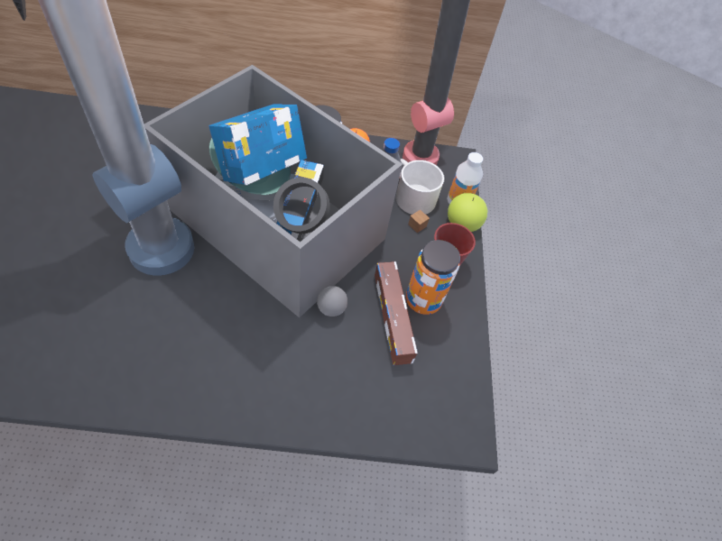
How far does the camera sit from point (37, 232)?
1.03 m

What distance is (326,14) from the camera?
50.50 inches

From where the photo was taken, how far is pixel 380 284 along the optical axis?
1.00 m

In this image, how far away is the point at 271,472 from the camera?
159.4cm

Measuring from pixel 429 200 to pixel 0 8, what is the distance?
1204 millimetres

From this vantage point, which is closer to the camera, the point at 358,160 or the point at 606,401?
the point at 358,160

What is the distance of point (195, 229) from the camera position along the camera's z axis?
1.06 meters

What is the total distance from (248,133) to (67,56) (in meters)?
0.31

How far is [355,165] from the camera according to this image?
3.295 ft

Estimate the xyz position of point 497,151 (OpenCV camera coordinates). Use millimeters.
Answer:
(656, -574, 2512)

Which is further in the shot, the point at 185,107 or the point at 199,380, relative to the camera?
the point at 185,107

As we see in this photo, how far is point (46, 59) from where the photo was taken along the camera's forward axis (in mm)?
1451

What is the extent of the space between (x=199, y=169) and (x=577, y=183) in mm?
2041

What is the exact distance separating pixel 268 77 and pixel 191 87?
0.58 meters

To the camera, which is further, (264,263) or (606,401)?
(606,401)

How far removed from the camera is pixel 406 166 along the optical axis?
3.713ft

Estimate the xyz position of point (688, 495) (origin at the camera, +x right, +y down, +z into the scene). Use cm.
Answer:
(105.5, 72.6, 168.7)

